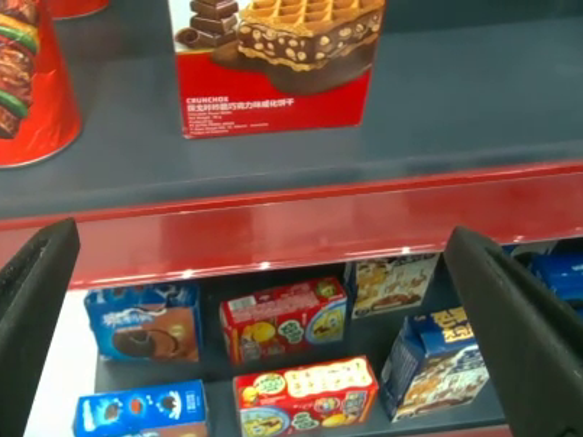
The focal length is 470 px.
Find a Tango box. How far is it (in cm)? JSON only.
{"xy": [274, 55], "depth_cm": 22.4}
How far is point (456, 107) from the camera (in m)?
0.27
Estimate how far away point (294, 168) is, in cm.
23.7
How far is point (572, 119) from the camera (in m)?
0.26
